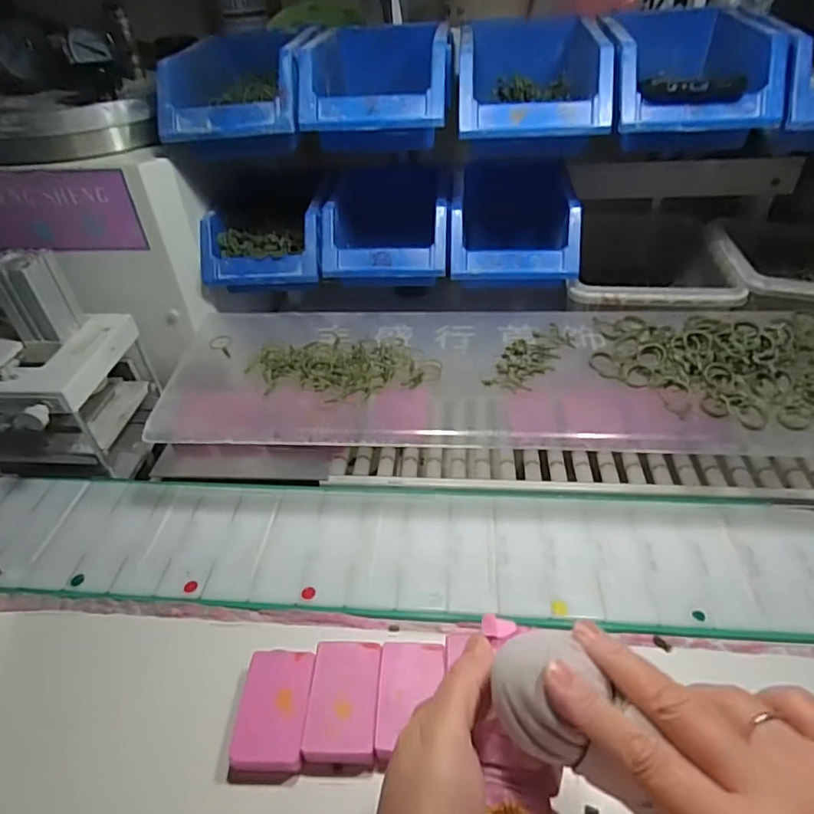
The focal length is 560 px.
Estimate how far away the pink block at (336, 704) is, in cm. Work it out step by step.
Edge pixels: (345, 642), (336, 765)
Real size: about 8.1 cm
Apparent size = sqrt((345 - 336)^2 + (765 - 642)^2) = 123 px
Depth = focal length * real size / apparent size = 560 * 8.1 / 123 = 36.9 cm
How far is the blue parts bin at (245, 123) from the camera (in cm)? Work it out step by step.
Edge pixels: (155, 93), (297, 93)
Real size: about 13.5 cm
Apparent size = 297 - 155 = 142 px
Depth = focal length * real size / apparent size = 560 * 13.5 / 142 = 53.2 cm
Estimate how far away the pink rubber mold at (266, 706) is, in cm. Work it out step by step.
Edge pixels: (279, 649), (263, 777)
Real size: about 8.3 cm
Apparent size = sqrt((279 - 263)^2 + (777 - 649)^2) = 129 px
Depth = focal length * real size / apparent size = 560 * 8.3 / 129 = 36.0 cm
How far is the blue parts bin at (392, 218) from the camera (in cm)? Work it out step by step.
Edge pixels: (321, 226), (447, 226)
Real size: about 13.9 cm
Apparent size = 447 - 321 = 126 px
Depth = focal length * real size / apparent size = 560 * 13.9 / 126 = 61.8 cm
